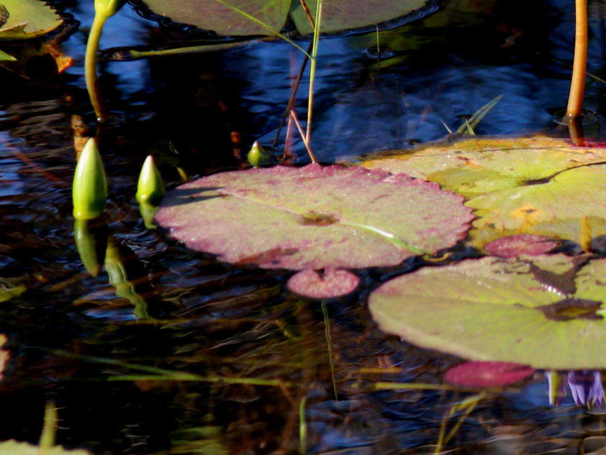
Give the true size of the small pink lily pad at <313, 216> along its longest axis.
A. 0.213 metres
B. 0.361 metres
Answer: A. 0.213 metres
